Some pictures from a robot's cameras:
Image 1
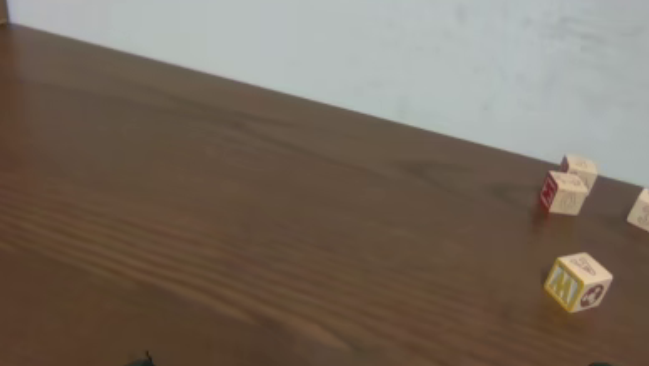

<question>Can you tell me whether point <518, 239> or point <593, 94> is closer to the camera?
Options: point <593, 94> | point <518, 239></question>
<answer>point <518, 239></answer>
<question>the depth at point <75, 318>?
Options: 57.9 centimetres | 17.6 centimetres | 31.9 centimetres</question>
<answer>31.9 centimetres</answer>
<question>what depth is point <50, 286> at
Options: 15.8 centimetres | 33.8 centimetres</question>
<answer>33.8 centimetres</answer>
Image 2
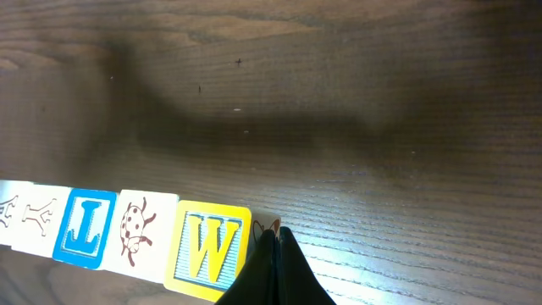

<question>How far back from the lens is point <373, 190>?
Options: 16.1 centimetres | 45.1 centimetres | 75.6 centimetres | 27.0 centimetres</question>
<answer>16.1 centimetres</answer>
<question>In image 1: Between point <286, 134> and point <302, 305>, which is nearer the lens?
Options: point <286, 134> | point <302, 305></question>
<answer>point <302, 305></answer>
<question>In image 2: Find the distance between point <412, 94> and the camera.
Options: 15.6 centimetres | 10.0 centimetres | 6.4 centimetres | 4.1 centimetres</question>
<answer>15.6 centimetres</answer>
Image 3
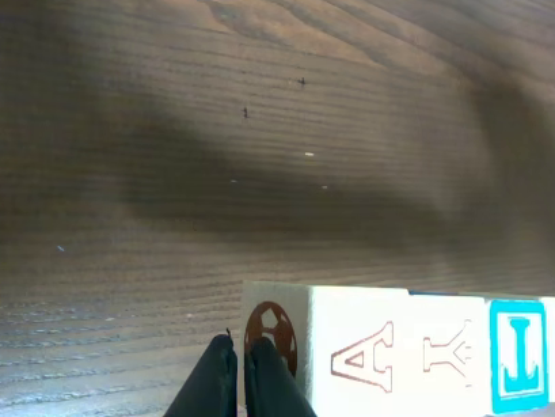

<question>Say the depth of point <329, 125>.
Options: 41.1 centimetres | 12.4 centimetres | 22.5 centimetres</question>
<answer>22.5 centimetres</answer>
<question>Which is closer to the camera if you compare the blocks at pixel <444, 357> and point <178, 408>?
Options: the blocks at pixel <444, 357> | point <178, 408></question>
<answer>point <178, 408></answer>
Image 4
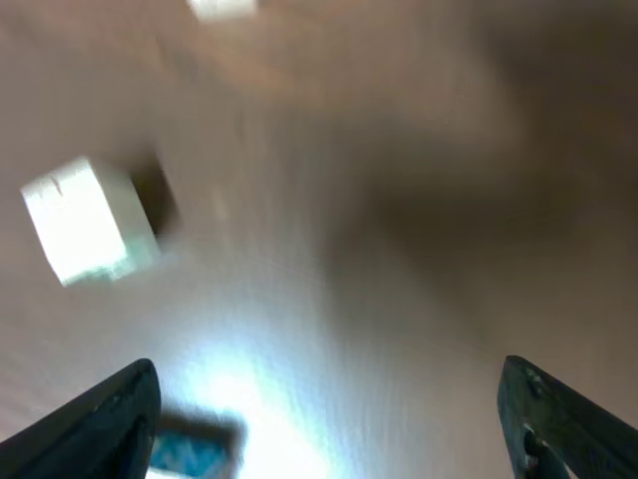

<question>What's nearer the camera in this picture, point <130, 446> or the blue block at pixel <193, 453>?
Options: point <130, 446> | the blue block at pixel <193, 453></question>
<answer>point <130, 446></answer>
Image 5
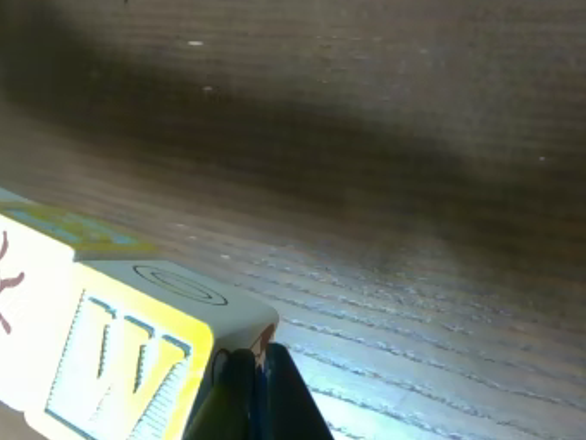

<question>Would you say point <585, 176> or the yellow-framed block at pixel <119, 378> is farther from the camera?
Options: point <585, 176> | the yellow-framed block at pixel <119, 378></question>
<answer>point <585, 176></answer>
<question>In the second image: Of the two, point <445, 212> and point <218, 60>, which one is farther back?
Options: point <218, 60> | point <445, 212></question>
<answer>point <218, 60></answer>
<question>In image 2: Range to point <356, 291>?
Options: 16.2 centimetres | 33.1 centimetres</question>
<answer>16.2 centimetres</answer>
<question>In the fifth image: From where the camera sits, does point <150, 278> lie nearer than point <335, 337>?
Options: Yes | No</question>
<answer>Yes</answer>
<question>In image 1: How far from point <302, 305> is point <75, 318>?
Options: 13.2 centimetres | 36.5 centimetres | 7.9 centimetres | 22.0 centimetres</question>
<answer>13.2 centimetres</answer>
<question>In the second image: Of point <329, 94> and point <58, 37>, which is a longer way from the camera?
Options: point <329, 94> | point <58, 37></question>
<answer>point <58, 37></answer>
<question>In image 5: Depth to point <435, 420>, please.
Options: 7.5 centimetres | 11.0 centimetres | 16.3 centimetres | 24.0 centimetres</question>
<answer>16.3 centimetres</answer>
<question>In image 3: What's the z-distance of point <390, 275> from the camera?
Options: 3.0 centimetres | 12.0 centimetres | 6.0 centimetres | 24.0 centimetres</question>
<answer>24.0 centimetres</answer>
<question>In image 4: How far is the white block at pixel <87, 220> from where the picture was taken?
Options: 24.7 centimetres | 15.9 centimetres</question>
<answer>15.9 centimetres</answer>
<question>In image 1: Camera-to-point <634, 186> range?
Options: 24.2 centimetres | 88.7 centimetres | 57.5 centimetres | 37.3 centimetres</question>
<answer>57.5 centimetres</answer>
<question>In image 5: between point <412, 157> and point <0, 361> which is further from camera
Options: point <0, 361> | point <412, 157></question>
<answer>point <412, 157></answer>
